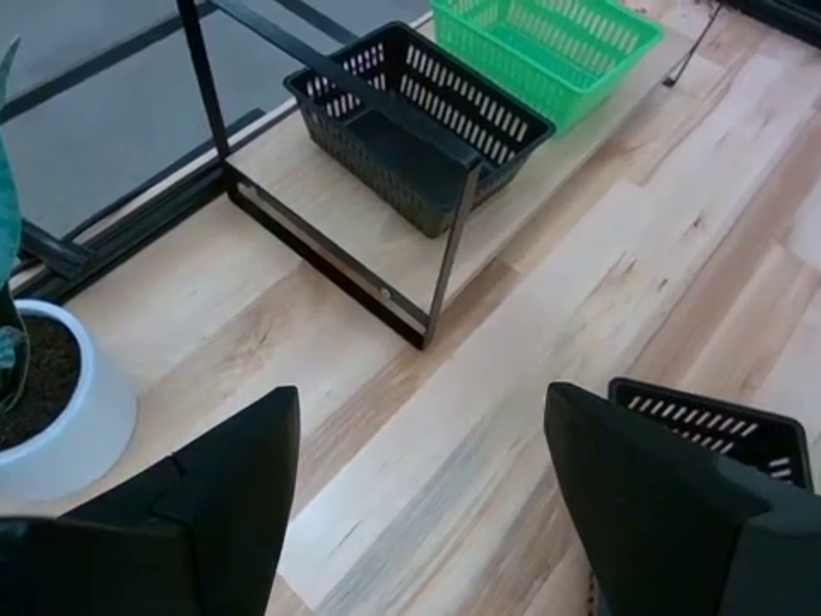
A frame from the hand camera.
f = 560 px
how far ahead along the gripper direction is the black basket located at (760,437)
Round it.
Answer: About 19 cm
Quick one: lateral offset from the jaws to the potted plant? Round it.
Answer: 19 cm to the left
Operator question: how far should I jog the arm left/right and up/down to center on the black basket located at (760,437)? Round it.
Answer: 22 cm to the right, then 13 cm down
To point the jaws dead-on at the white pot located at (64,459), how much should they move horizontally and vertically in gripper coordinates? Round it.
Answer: 18 cm to the left, then 12 cm down
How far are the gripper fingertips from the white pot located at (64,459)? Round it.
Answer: About 26 cm
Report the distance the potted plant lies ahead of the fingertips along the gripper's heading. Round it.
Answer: About 15 cm
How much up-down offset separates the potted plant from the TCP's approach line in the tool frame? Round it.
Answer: 9 cm down
